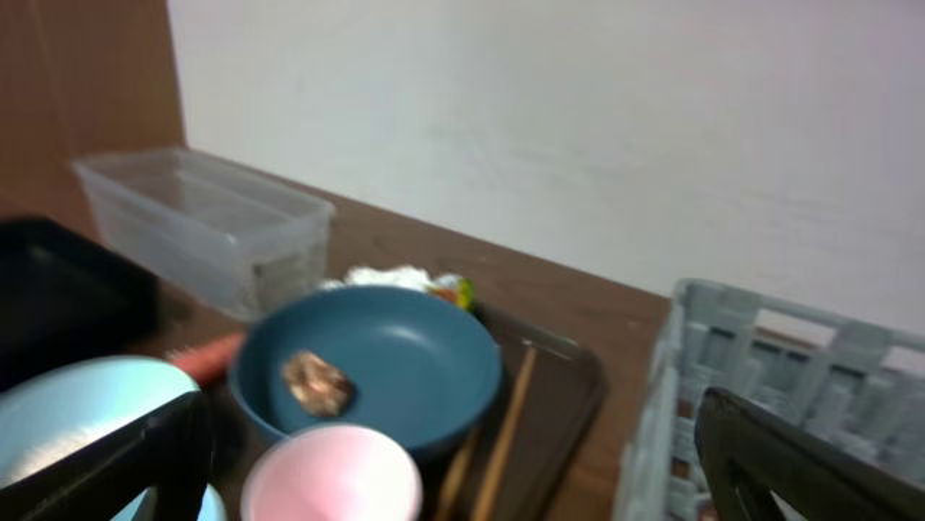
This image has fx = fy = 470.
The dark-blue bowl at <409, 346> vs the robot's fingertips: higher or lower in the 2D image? higher
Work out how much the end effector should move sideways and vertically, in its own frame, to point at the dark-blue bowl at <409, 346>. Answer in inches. 1.9 inches left, 7.3 inches down
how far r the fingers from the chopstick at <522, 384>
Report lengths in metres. ~0.337 metres
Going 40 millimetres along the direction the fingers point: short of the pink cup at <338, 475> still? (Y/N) Y
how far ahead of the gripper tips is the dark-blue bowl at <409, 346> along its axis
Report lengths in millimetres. ~293 millimetres
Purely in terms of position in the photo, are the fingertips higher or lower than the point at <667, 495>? higher
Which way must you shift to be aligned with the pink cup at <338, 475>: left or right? left
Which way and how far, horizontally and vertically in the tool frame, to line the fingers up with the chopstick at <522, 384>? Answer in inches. 2.2 inches right, 8.1 inches down
